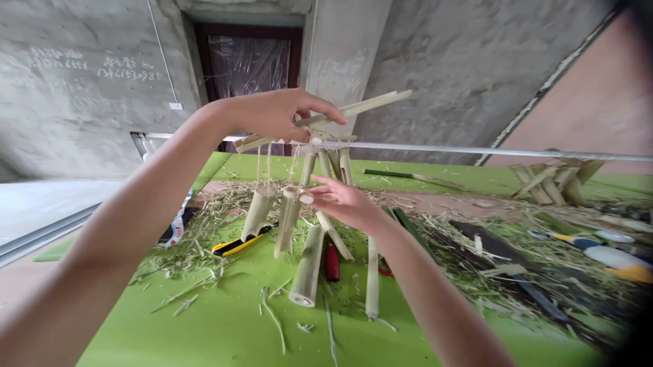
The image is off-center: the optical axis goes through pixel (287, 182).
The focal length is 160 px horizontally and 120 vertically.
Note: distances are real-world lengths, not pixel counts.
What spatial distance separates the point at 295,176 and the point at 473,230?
67.3 centimetres

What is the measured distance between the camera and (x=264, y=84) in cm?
172.2

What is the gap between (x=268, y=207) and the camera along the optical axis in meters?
0.28

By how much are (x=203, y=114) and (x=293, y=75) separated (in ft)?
6.84

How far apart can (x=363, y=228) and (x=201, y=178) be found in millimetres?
805

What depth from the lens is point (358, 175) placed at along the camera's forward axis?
3.198 ft

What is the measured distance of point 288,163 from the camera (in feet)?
3.51

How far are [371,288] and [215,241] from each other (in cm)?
35.9

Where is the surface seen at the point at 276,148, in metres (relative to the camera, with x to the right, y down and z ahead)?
(-0.144, -0.605, 2.149)

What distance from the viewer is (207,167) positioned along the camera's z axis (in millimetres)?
979

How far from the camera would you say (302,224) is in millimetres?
486

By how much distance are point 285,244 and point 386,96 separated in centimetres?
39.7

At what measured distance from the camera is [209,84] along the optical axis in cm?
169.7

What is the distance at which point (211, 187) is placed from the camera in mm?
717

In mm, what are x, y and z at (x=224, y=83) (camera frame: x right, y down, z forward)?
(-658, -1399, 1711)

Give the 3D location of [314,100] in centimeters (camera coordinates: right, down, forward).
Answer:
(2.8, -11.3, 16.8)

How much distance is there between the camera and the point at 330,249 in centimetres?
38.4
